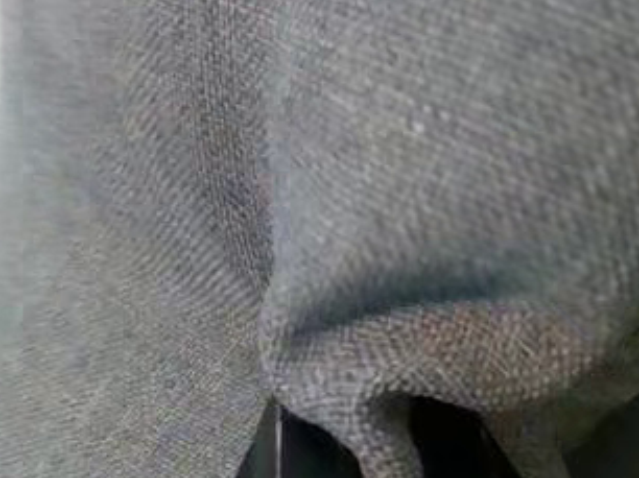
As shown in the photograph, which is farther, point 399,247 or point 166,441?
point 166,441

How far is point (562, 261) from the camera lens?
2.83 inches

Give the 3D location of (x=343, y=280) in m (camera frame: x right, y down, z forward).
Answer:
(0.002, 0.004, 0.077)

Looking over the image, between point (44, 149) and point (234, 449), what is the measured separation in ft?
0.215

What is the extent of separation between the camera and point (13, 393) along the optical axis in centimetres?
13.2

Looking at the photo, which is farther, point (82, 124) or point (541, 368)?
point (82, 124)

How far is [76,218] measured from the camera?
0.132 meters

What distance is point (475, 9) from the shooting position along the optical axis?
0.230ft

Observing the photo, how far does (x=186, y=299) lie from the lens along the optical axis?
0.119 meters

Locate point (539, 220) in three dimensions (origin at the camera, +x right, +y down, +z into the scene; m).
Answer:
(0.018, -0.002, 0.071)

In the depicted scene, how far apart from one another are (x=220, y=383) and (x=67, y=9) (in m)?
0.059

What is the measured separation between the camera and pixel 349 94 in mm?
77

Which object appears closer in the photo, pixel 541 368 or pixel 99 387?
pixel 541 368

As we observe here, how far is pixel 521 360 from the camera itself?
76 millimetres

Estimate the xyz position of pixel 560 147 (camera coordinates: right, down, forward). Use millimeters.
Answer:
(19, -7, 69)

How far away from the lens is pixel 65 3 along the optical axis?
125 millimetres

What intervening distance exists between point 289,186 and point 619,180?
32mm

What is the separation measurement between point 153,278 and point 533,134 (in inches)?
2.69

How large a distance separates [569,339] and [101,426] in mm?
72

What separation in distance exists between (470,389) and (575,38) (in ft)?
0.103

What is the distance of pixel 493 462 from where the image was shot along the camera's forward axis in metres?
0.079
